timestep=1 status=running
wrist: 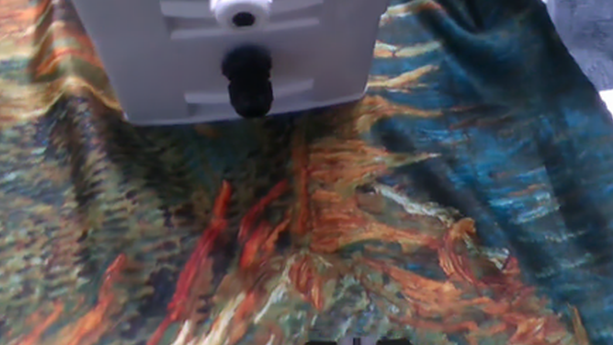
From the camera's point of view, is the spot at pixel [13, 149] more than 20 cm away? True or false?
True
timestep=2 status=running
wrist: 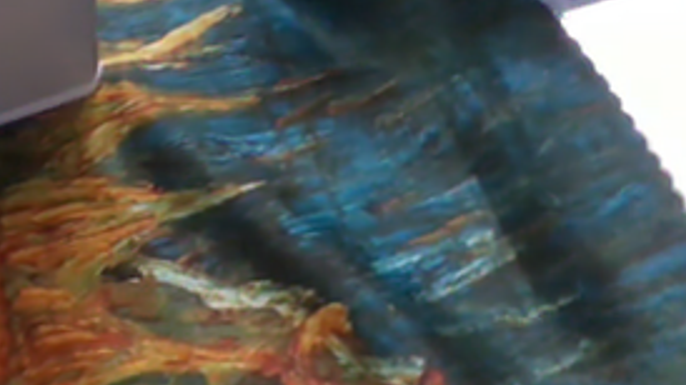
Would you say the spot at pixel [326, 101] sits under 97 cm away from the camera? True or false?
True
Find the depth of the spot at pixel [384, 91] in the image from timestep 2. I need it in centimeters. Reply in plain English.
I'd estimate 42.0 cm.
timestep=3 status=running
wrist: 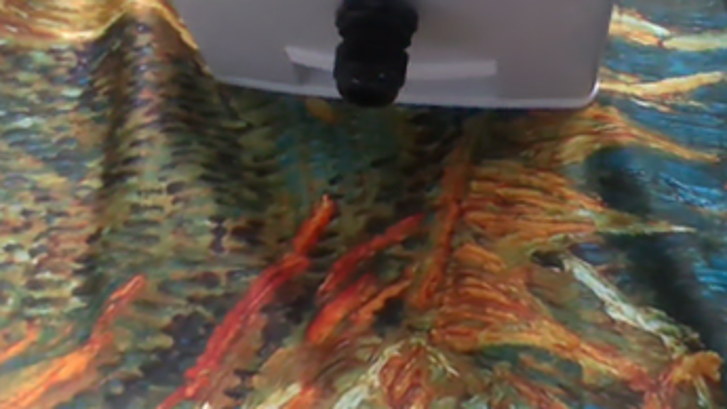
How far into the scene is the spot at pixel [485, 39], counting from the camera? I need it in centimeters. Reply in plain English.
That's 35.4 cm.
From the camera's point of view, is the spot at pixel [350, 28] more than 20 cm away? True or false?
True
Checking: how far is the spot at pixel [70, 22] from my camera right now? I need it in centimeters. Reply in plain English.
44.4 cm, roughly.
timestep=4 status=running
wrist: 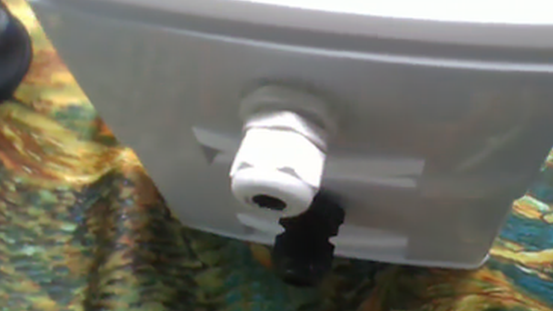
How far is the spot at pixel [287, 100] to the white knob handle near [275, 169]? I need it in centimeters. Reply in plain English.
Somewhere around 2.2 cm.
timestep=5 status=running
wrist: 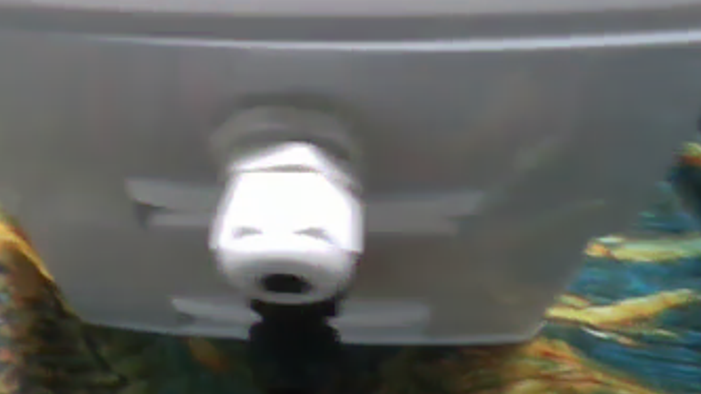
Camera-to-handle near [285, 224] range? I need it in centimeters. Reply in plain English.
About 17.8 cm from the camera.
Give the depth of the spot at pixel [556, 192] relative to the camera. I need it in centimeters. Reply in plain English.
Its depth is about 23.1 cm.
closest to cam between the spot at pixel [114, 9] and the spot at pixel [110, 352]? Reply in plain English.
The spot at pixel [114, 9] is closer.
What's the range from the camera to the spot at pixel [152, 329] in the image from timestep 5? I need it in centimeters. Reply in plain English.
Estimated at 33.8 cm.
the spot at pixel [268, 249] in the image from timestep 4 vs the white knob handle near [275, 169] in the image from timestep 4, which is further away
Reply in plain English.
The spot at pixel [268, 249] in the image from timestep 4 is more distant.
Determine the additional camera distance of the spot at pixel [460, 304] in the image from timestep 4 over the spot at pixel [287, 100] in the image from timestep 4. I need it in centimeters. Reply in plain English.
by 13.3 cm
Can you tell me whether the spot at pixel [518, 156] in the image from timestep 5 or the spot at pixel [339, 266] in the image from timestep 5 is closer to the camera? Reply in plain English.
That would be the spot at pixel [339, 266] in the image from timestep 5.
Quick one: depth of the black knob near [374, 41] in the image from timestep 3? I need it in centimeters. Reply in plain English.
It's about 33.0 cm away.
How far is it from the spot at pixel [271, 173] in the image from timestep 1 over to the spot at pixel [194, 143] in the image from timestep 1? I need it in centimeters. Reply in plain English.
Best guess: 5.8 cm.
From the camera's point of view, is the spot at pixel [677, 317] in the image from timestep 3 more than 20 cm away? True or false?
True
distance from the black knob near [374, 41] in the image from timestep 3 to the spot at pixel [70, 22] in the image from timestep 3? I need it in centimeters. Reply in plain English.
17.6 cm
